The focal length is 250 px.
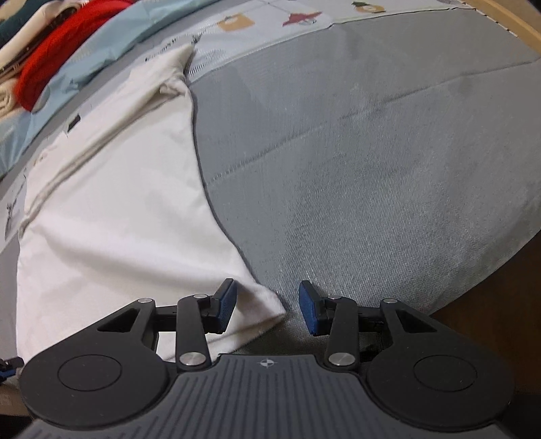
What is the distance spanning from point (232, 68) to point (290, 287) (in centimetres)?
30.6

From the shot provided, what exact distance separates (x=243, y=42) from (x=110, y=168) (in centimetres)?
28.8

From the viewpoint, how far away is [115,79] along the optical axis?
46.3 cm

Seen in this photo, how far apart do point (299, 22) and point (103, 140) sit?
0.377m

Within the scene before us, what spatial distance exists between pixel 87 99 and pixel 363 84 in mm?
677

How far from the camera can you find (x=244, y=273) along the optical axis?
0.596 feet

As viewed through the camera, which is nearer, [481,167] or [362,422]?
[362,422]

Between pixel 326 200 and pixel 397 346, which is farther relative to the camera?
pixel 326 200

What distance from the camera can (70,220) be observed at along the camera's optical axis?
11.06 inches

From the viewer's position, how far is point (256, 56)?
0.303m

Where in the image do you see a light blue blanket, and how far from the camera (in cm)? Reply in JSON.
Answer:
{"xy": [101, 44], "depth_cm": 51.6}

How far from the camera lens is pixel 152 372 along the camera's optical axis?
0.161ft

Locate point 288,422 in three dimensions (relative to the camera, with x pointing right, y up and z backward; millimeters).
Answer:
(4, -38, -38)

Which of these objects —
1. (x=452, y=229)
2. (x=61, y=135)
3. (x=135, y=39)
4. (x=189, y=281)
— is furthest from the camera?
(x=135, y=39)

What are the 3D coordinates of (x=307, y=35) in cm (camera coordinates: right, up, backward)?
(5.8, 28.8, -29.7)

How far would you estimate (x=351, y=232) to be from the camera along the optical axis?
0.176 m

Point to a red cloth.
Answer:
[57,50]

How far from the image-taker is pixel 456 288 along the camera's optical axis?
0.138m

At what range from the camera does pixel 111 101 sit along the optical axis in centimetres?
40.6
